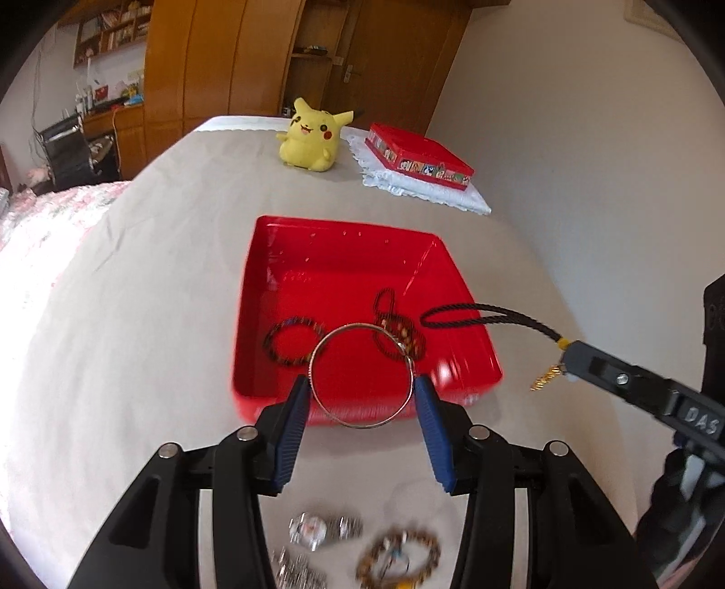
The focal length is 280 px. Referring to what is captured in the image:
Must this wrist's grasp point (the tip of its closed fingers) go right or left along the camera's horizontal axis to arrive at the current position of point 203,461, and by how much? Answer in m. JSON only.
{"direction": "left", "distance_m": 0.047}

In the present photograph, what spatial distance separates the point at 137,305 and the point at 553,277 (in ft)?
4.617

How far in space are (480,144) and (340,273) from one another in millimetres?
1782

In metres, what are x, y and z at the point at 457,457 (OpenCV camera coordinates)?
(0.028, 0.043, 0.068)

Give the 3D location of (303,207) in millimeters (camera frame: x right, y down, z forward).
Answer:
(-102, -175, 456)

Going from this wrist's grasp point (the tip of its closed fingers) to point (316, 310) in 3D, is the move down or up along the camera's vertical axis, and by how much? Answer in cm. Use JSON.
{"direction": "up", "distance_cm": 3.2}

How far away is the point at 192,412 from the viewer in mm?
214

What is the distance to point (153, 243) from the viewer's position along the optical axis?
1.057ft

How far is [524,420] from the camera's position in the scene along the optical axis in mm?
296

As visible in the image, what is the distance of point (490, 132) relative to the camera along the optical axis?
1408 millimetres

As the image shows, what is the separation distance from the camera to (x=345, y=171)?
59.5cm

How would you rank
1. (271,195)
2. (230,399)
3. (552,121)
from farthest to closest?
(552,121), (271,195), (230,399)

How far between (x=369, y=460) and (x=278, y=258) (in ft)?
0.895

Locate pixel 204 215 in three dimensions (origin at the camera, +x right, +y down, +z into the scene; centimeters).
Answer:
(-25.7, -15.0, 38.3)

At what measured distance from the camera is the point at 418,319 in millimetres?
360

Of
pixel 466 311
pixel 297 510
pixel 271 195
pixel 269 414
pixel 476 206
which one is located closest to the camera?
pixel 269 414

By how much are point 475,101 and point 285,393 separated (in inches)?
88.17

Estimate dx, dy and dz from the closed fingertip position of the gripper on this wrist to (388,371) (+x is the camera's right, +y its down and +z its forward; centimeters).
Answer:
(3.0, 3.6, 17.1)

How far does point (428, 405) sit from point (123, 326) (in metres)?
0.336

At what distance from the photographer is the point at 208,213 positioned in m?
0.389

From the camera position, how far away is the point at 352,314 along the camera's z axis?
33.7cm

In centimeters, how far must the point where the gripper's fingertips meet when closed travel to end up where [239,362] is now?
12.7

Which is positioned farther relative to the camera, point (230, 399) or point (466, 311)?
point (466, 311)

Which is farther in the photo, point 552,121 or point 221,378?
point 552,121

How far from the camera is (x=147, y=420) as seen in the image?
191 millimetres

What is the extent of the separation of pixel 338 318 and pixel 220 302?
143 millimetres

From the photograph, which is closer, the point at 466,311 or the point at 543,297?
the point at 466,311
